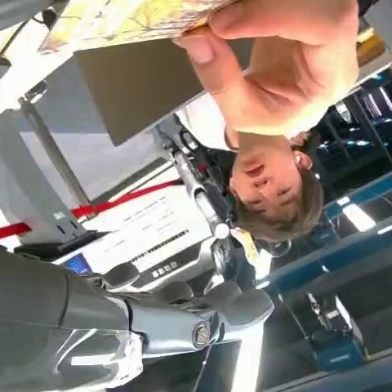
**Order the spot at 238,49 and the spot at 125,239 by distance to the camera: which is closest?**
The spot at 238,49

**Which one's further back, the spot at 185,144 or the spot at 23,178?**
The spot at 185,144

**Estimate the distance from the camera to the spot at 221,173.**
2.15 m

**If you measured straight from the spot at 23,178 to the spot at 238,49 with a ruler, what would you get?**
1.38 m

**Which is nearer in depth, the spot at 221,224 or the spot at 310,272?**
The spot at 221,224

